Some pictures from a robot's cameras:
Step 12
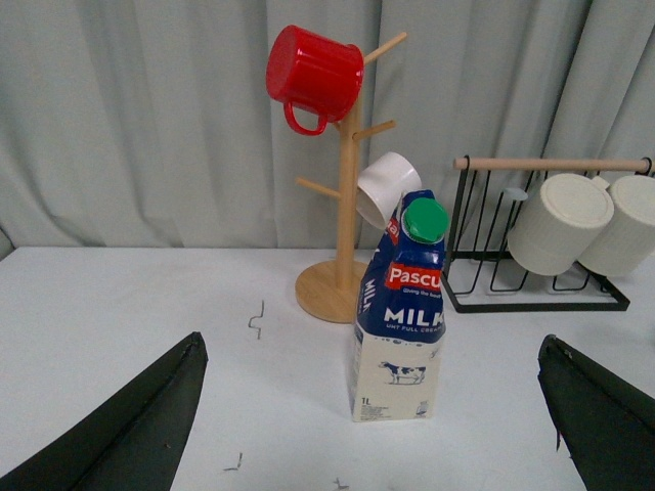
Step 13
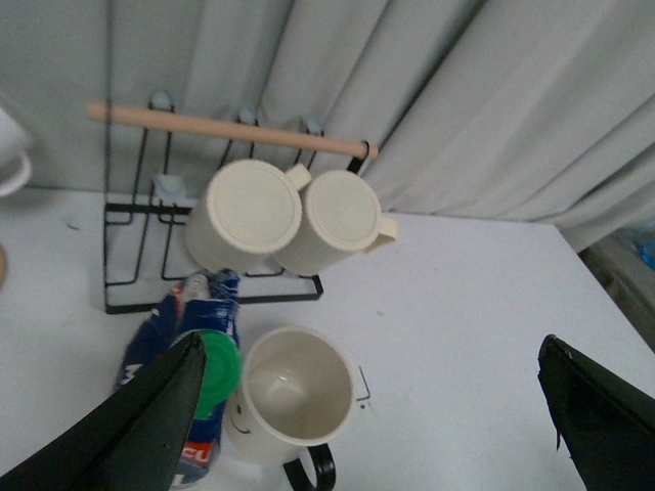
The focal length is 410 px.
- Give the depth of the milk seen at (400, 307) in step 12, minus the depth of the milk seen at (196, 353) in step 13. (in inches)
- 7.8 in.
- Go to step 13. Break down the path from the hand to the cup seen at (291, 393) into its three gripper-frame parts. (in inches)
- Left: 1.7 in, down: 9.4 in, forward: 7.4 in.
